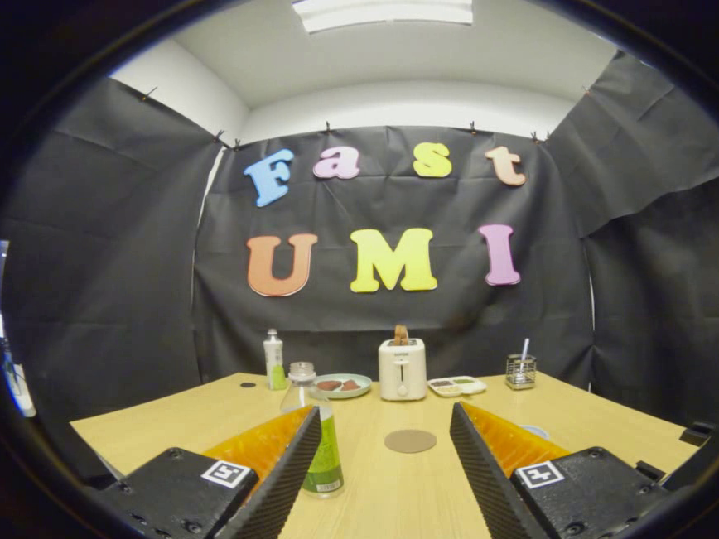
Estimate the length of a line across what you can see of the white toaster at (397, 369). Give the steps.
True size ≈ 11.4 cm
Edge pixels: (379, 370), (425, 368)
Size in the image = √((425 − 379)² + (370 − 368)²) = 46 px
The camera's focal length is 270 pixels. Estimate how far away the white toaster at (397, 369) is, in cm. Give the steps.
Distance from the camera = focal length × true size / size in the image = 270 × 11.4 / 46 = 66.9 cm
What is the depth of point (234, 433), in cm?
38.6
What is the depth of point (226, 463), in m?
0.064
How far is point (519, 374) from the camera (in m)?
0.658
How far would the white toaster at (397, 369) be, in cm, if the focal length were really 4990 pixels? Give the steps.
Distance from the camera = focal length × true size / size in the image = 4990 × 11.4 / 46 = 1236.7 cm
